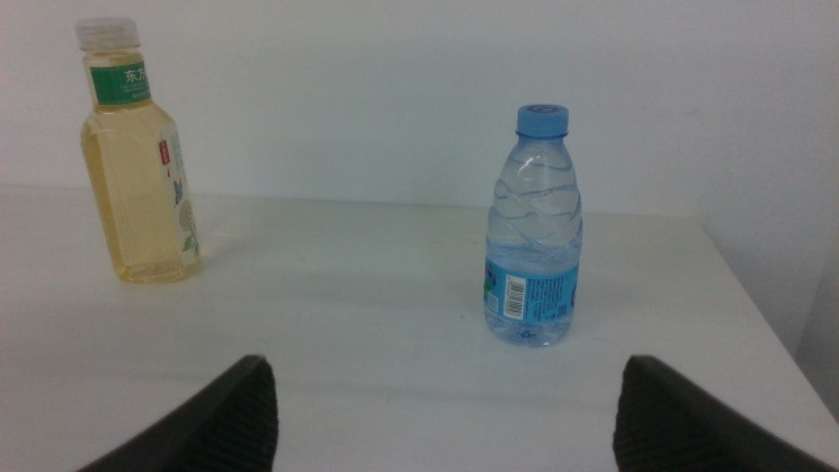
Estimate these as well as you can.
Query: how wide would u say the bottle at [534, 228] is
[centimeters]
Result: 6.1 centimeters.
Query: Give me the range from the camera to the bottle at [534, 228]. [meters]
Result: 0.381 meters.
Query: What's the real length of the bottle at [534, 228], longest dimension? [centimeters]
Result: 16.3 centimeters.
